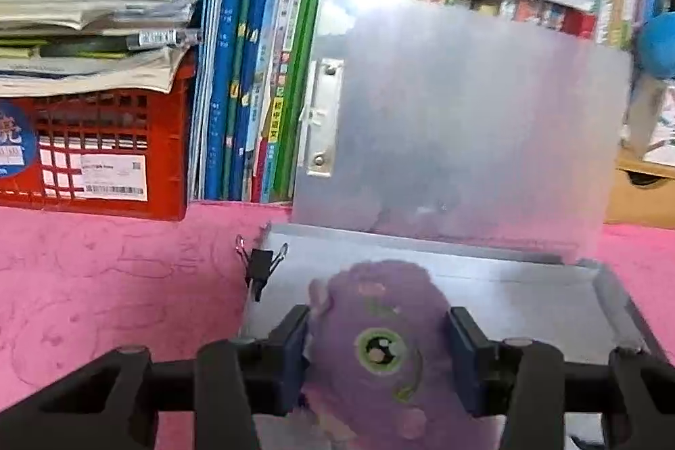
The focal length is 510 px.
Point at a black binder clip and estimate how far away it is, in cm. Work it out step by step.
Location: (262, 262)
Edges: (252, 298), (261, 249)
Apparent span = sqrt((261 - 252)^2 + (298 - 249)^2) = 50 px
True span: about 3.5 cm
Distance from the camera = focal length * true span / apparent span = 510 * 3.5 / 50 = 35.7 cm
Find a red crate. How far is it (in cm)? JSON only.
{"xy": [142, 128], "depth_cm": 37.5}
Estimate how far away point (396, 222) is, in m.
0.45
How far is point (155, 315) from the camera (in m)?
0.32
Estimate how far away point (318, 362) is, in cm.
13.0
